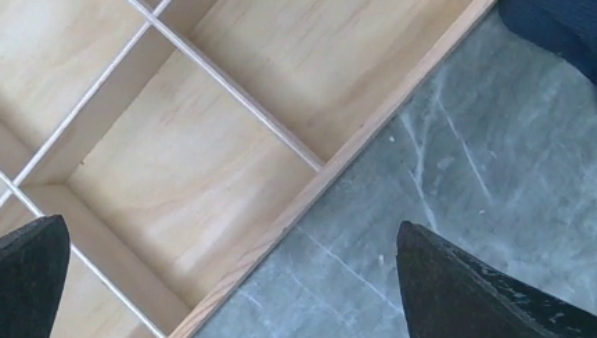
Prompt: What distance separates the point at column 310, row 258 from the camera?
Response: 31.9 cm.

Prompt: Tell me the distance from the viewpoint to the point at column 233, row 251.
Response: 32.1 cm.

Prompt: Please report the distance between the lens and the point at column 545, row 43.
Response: 28.6 cm.

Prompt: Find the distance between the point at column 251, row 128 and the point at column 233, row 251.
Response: 6.7 cm.

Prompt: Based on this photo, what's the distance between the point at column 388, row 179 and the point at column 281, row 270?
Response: 7.4 cm.

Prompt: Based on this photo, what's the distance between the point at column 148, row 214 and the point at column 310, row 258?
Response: 9.2 cm.

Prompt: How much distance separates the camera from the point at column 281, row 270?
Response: 32.1 cm.

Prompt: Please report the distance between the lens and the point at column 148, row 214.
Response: 32.7 cm.

